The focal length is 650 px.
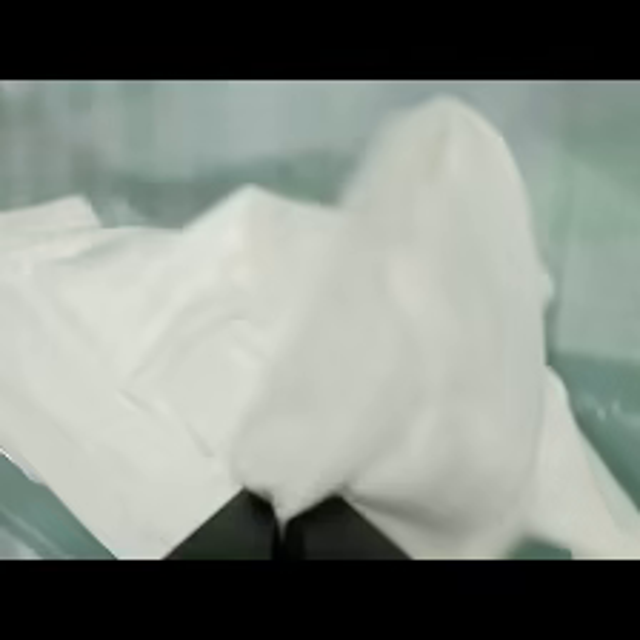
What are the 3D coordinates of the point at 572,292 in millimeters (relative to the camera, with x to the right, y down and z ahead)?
(119, -25, 266)

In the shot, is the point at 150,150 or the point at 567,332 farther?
the point at 150,150

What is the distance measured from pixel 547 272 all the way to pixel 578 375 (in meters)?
0.044

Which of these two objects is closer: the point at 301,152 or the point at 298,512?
the point at 298,512

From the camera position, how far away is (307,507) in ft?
0.522

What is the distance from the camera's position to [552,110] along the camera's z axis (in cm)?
26.1

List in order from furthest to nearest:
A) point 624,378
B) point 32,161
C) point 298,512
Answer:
point 32,161 > point 624,378 > point 298,512

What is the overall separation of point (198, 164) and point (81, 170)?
156 millimetres

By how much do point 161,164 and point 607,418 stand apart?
1.025 ft

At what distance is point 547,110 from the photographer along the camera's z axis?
0.265m

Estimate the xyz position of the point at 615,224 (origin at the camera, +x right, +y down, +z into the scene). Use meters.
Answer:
(0.128, -0.050, 0.249)

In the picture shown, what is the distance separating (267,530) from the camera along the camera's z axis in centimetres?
14.5

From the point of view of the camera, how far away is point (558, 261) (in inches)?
10.54

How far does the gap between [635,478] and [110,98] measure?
411 mm

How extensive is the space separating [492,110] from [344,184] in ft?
0.261

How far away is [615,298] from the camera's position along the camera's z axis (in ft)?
0.834

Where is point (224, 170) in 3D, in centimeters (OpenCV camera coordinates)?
(-3.2, -11.1, 39.1)

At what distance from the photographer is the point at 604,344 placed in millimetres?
261

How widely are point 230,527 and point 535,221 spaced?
7.77 inches

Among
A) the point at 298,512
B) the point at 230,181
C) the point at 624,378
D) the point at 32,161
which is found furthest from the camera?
the point at 32,161

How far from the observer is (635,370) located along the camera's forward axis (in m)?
0.255

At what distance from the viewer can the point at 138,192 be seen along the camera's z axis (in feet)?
1.521

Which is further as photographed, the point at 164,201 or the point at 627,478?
the point at 164,201
